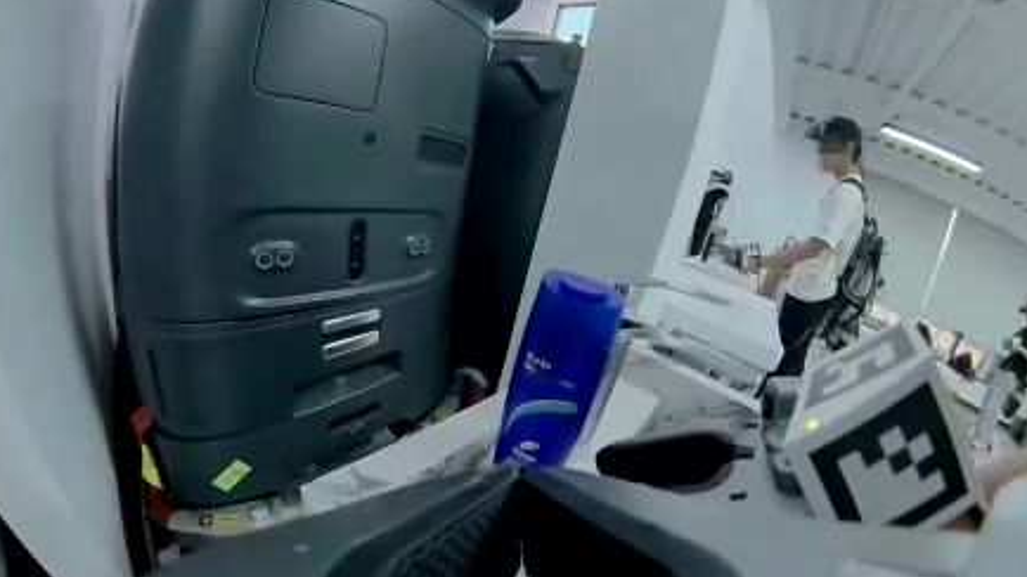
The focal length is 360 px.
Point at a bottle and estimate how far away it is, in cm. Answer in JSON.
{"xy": [557, 370], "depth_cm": 20.3}
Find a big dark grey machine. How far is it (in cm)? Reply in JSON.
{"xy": [299, 164], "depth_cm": 37.1}
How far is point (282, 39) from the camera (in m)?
0.299
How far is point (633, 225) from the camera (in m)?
0.576
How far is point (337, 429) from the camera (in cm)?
55.9
